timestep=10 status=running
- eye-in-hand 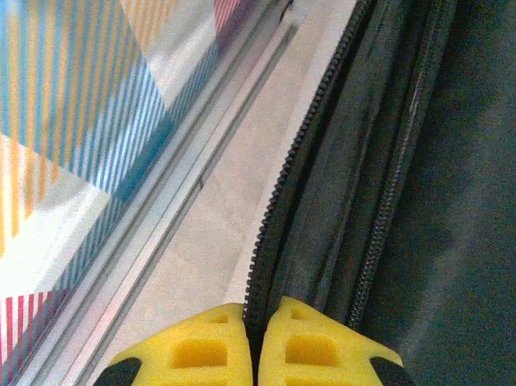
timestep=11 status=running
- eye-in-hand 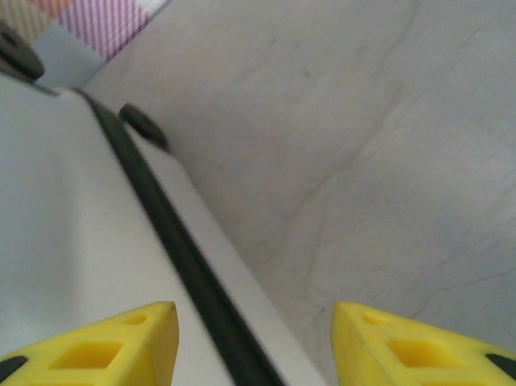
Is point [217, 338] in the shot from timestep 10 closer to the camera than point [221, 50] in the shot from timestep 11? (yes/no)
Yes
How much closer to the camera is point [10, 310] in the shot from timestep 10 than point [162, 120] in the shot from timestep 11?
7.0 inches
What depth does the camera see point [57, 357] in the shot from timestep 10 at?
10.5 inches
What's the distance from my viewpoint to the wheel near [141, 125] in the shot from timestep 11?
13.9 inches
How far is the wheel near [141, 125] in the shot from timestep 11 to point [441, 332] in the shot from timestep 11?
13.3 inches
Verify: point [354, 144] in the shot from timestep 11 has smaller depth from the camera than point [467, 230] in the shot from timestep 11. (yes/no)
No
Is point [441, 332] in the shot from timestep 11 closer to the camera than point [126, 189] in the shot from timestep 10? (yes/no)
Yes
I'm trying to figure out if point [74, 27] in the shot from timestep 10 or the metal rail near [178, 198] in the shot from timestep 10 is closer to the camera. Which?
Point [74, 27] in the shot from timestep 10
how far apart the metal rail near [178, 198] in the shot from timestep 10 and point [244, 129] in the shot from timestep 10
3.1 inches
